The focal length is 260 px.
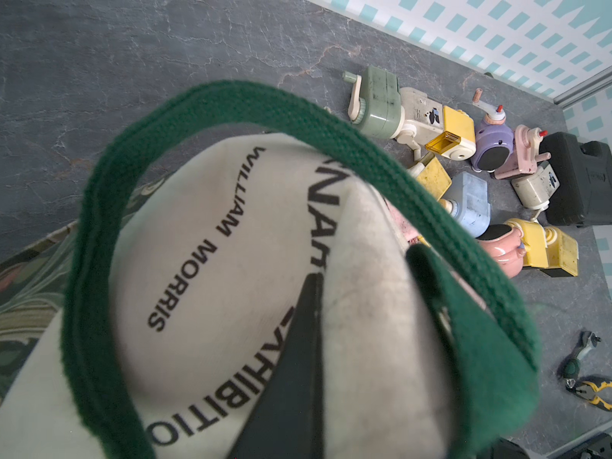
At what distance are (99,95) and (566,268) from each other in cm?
79.1

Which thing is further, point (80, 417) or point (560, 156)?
point (560, 156)

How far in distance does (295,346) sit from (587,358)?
77.0cm

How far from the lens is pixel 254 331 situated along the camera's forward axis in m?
0.106

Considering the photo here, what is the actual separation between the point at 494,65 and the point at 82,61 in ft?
2.519

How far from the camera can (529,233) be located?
1.469ft

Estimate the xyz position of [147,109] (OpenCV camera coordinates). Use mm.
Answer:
(-179, -128, 304)

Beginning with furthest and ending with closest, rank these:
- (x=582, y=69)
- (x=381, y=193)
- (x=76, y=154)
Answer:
(x=582, y=69)
(x=76, y=154)
(x=381, y=193)

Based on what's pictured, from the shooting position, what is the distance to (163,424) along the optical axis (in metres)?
0.104

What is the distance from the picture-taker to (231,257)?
0.115 m

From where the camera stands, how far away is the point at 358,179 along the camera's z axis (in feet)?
0.294

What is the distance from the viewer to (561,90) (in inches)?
25.12

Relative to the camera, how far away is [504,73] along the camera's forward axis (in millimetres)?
590

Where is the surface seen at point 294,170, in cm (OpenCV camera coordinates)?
(-0.4, -2.1, 9.9)

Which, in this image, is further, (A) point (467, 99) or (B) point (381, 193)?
(A) point (467, 99)

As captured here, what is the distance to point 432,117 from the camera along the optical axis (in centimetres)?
38.9

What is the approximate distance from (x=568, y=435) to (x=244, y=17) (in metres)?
0.859

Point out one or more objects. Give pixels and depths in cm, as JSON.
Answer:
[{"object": "tote bag", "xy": [214, 278], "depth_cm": 11.5}]
